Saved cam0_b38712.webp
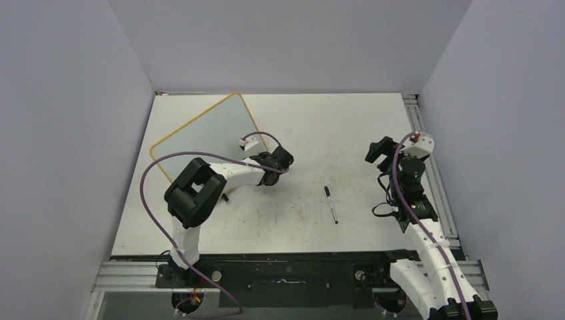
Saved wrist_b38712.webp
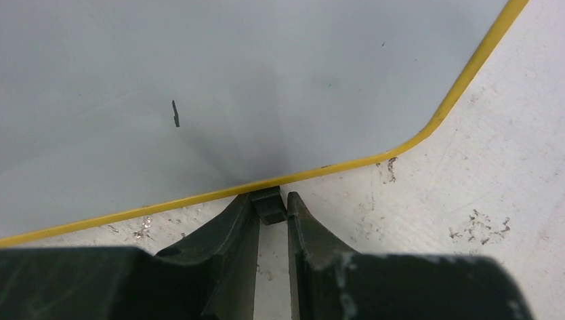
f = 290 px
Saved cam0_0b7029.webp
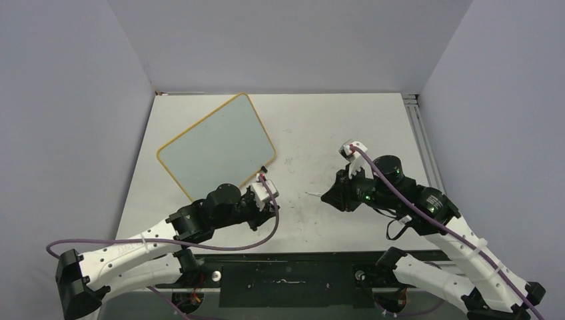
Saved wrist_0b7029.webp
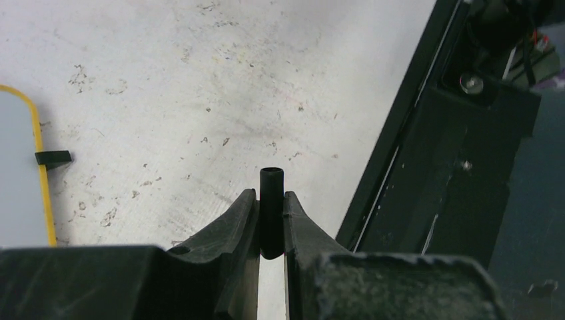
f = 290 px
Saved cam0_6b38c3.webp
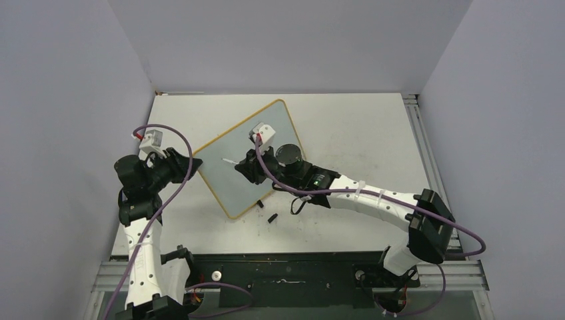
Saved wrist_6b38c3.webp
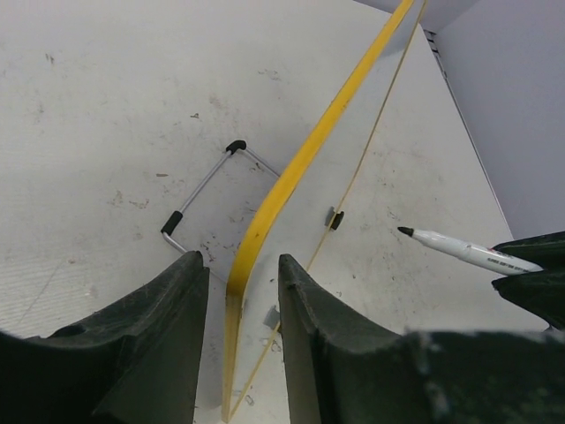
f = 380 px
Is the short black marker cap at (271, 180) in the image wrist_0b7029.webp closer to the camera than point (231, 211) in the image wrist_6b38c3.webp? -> Yes.
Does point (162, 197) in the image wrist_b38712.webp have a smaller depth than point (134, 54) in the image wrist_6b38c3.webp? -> Yes.
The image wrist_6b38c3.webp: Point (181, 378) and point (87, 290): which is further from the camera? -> Point (87, 290).
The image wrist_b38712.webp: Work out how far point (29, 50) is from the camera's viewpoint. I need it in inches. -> 5.5 inches.
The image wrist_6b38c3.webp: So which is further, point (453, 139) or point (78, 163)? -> Point (453, 139).
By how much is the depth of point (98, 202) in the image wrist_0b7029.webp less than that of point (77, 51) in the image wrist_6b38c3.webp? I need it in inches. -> 2.9 inches.
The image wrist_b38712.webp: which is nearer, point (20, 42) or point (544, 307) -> Point (20, 42).
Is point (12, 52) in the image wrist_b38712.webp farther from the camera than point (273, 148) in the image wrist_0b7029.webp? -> No.
